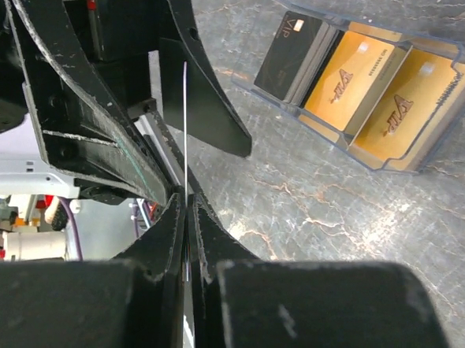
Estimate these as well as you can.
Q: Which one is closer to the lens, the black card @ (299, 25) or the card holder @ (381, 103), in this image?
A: the card holder
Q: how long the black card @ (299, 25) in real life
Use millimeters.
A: 85 mm
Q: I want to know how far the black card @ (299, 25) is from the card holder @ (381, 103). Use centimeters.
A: 12.1 cm
